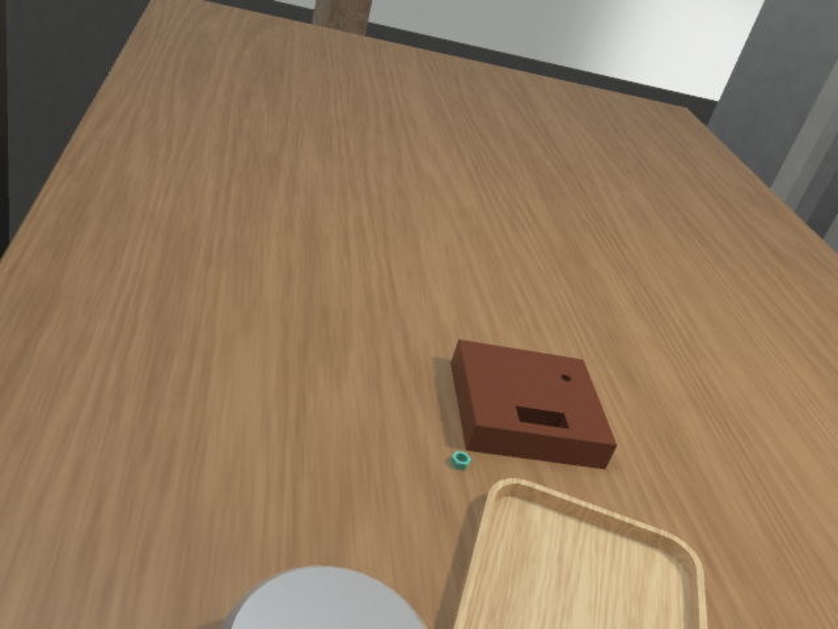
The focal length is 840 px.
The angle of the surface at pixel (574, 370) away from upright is 89 deg.
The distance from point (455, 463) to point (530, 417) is 6.2 cm.
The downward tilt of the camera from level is 32 deg.
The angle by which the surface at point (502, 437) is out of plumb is 0 deg.
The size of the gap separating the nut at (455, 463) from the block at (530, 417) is 0.8 cm.
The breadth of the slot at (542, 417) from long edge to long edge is 1.4 cm.
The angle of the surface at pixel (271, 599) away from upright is 90 deg.
